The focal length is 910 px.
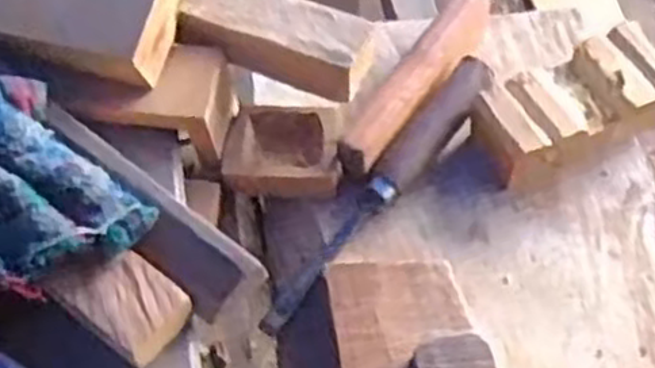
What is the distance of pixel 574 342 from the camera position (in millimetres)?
626

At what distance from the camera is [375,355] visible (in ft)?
1.972

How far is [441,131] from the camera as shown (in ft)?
2.241

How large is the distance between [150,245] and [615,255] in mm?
328

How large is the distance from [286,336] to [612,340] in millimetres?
218

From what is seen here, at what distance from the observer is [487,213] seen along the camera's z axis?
0.675 meters

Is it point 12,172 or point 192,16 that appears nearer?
point 12,172

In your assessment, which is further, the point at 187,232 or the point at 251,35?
the point at 251,35

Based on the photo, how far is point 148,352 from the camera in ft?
1.801

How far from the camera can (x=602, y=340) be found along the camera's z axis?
627mm

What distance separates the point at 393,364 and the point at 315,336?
59 millimetres

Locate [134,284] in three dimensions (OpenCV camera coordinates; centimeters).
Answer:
(-11.8, 6.1, 55.3)

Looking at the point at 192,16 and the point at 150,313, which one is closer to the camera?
the point at 150,313

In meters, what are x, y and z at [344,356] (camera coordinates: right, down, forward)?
(0.011, 0.112, 0.602)

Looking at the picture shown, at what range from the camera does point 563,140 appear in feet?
2.197

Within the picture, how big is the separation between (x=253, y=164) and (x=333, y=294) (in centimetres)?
11.4

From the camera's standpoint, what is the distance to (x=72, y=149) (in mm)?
573

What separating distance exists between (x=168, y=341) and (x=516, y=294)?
0.801 ft

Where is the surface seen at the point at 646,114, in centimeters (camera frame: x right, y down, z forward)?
(23.1, -5.1, 67.7)

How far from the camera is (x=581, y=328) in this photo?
63.2 cm

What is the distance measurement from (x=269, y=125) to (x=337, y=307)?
151 millimetres
